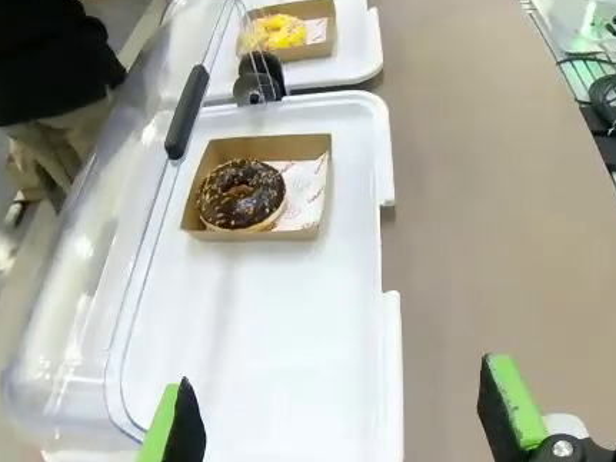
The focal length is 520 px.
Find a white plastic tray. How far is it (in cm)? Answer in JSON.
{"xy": [280, 329], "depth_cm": 44.4}
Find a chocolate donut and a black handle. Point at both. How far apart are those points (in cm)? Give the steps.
Chocolate donut: pixel (242, 193), depth ≈ 52.4 cm
Black handle: pixel (197, 82), depth ≈ 36.3 cm
Difference in the image plane ≈ 7.4 cm
Depth difference = 52.4 − 36.3 = 16.1 cm
Total distance = √(difference in the image plane² + depth difference²) = √(7.4² + 16.1²) = 17.7 cm
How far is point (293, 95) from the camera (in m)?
0.65
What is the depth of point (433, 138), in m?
0.57
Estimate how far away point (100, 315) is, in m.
0.28
